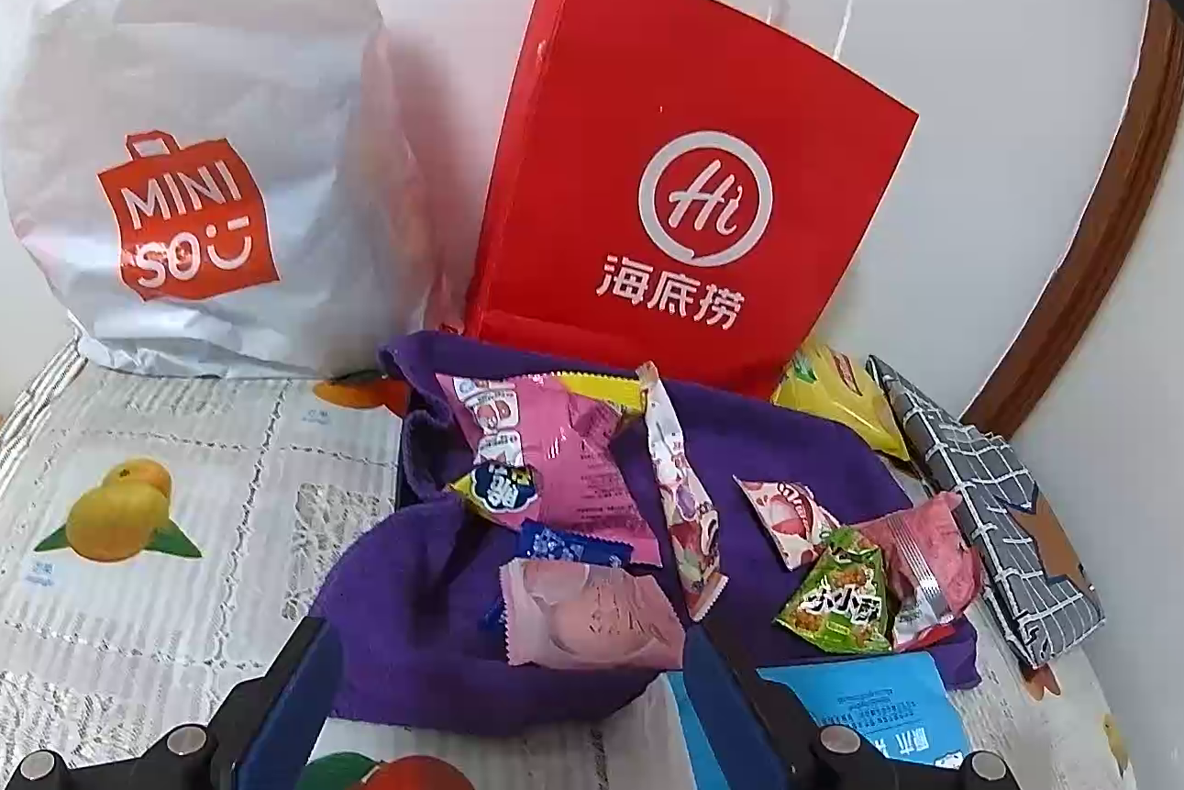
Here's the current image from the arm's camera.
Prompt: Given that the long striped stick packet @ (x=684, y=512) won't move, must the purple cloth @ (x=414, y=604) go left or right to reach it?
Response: right

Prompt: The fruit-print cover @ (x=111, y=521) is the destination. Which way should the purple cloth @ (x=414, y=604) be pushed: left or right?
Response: left

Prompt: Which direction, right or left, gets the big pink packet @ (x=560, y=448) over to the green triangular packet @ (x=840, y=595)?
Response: right

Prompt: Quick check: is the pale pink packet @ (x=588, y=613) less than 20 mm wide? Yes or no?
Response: no

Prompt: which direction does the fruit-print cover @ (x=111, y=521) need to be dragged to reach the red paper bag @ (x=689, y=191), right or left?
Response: right

